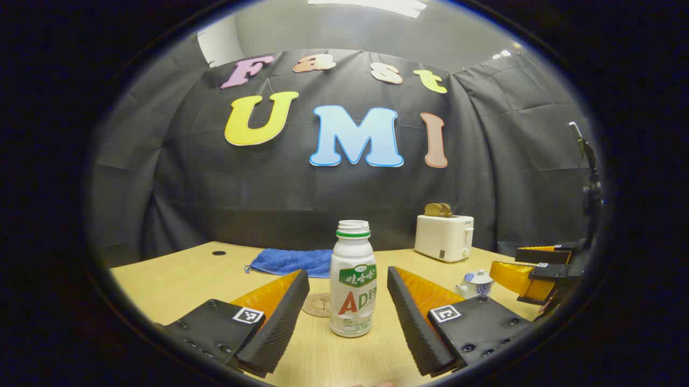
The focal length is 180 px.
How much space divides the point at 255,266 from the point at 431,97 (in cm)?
118.8

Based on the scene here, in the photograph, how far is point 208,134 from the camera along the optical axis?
64.1 cm

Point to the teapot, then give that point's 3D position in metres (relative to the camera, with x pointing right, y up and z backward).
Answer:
(476,282), at (0.233, -0.173, -0.197)

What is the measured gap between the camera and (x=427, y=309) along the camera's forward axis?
0.237 ft

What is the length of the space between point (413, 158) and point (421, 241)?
15.55 inches

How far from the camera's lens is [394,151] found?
2.211 ft

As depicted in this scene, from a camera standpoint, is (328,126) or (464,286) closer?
(464,286)

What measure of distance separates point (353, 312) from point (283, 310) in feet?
0.434

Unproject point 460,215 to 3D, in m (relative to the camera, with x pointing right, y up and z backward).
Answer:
(0.568, -0.103, -0.703)

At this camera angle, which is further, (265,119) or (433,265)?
(265,119)

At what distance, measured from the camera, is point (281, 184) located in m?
0.649

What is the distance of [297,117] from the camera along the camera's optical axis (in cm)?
66.4

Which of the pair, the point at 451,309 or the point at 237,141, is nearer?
the point at 451,309

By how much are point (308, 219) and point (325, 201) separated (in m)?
0.100

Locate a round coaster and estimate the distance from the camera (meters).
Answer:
(317, 304), 0.275 meters

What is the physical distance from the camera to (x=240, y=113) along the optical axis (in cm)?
65.3

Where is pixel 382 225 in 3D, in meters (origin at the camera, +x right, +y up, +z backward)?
(0.150, -0.130, -0.664)

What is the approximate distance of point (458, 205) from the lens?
705mm

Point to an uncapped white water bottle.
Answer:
(353, 280)

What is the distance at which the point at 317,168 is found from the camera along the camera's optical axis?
0.657 meters
